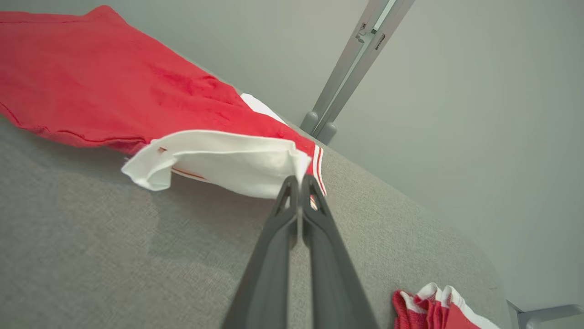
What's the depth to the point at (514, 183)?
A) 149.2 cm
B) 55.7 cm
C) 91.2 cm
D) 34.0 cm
B

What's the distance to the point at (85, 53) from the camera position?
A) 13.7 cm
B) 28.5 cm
B

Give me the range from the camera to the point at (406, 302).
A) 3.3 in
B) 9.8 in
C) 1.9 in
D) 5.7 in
B

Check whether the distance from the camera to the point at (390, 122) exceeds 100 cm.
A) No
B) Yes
A

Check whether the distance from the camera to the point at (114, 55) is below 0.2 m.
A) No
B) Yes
A

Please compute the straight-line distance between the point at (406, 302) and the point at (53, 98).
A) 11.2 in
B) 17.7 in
B

